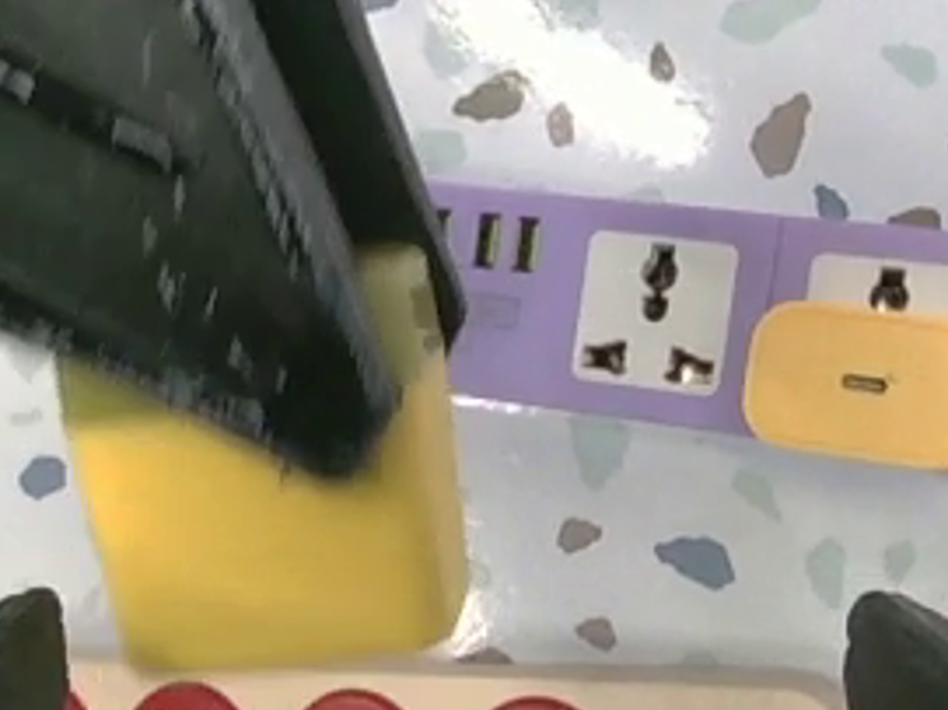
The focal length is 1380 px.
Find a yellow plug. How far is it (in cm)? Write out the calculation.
Position in the image: (869, 386)
Opposite edges: (857, 461), (876, 311)
Size in pixels = √((876 − 857)² + (461 − 311)²) = 151 px
Actual size ≈ 2.8 cm
Depth = focal length × actual size / size in pixels = 1380 × 2.8 / 151 = 25.6 cm
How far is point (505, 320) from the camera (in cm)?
31.8
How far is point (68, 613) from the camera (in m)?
0.388
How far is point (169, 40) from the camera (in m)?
0.130
